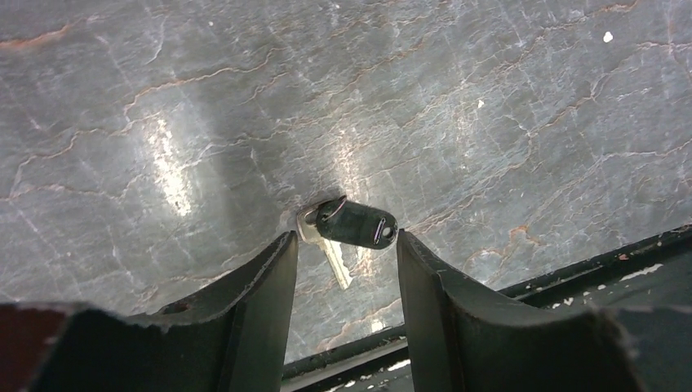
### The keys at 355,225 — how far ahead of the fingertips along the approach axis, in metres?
~0.028 m

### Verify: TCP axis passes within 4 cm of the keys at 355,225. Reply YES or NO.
YES

